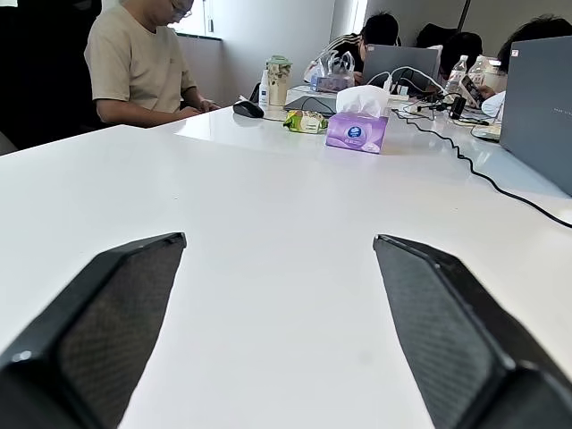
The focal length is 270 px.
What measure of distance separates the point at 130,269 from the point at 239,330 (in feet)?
0.47

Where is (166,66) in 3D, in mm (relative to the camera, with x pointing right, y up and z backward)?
(-467, 629, -1043)

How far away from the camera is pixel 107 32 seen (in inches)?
34.28

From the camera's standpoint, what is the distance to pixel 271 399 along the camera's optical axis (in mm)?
159

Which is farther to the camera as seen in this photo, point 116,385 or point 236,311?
point 236,311

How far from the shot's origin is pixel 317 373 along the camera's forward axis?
0.571ft

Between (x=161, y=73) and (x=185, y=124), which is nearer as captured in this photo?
(x=185, y=124)

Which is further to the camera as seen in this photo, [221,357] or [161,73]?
[161,73]

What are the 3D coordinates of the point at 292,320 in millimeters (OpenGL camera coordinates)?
(3, -69, -206)

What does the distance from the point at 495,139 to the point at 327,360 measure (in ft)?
2.87

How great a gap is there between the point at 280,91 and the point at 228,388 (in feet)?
2.93

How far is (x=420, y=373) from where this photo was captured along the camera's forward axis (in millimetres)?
69

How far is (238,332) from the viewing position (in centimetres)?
19.4

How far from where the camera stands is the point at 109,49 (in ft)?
2.88

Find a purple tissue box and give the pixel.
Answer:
[357,133]

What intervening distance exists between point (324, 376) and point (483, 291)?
0.14m

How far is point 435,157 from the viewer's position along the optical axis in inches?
22.83

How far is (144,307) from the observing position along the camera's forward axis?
7.3cm
